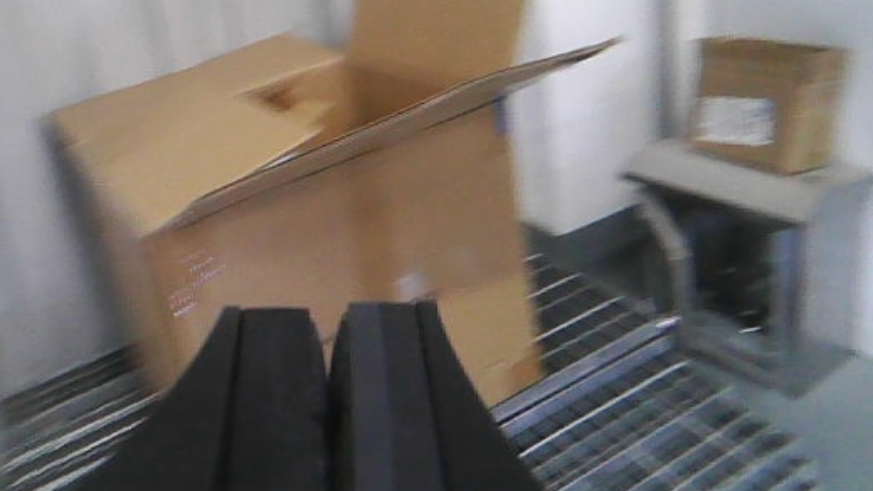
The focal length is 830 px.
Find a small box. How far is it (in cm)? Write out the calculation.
Location: (767, 105)
Opposite edges: (760, 166), (774, 42)
Size in the image = sqrt((774 - 760)^2 + (166 - 42)^2) = 125 px
True size: about 19.8 cm
Depth = focal length * true size / size in the image = 830 * 19.8 / 125 = 131.5 cm
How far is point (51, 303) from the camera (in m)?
1.51
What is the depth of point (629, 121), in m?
1.76
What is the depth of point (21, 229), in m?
1.45
